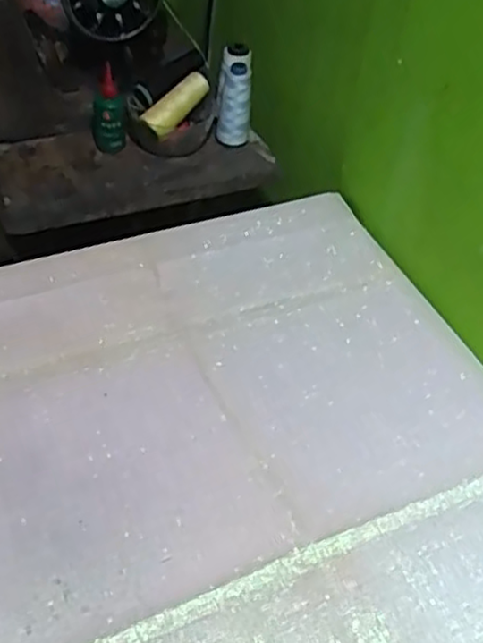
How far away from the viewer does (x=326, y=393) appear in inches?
28.74

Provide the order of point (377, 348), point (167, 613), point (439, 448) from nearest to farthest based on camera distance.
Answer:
point (167, 613) → point (439, 448) → point (377, 348)

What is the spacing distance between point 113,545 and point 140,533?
0.025 metres

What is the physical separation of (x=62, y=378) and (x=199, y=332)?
6.16 inches

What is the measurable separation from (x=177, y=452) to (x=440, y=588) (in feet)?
0.846

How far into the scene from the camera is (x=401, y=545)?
0.614 meters

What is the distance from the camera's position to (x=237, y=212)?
0.906 meters

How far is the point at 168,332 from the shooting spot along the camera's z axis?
760mm

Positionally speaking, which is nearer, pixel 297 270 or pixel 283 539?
pixel 283 539

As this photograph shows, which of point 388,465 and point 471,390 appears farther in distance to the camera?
point 471,390

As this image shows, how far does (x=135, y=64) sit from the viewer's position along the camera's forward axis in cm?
107.4

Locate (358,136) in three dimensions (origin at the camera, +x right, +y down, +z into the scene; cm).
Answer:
(15.0, -23.8, 90.4)

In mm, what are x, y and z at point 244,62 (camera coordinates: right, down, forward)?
(4, -362, 975)

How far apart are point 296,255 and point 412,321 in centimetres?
16.1

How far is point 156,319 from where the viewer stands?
76.6cm

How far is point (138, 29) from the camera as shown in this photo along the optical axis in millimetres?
1037

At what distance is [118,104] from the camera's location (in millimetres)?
962

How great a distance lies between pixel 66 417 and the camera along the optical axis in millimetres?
674

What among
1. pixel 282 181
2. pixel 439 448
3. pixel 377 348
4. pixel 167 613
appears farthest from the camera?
pixel 282 181

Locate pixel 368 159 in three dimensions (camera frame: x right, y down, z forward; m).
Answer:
(0.162, -0.206, 0.896)

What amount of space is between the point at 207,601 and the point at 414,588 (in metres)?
0.174

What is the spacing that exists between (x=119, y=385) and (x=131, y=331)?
0.230 feet

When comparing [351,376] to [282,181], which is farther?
[282,181]
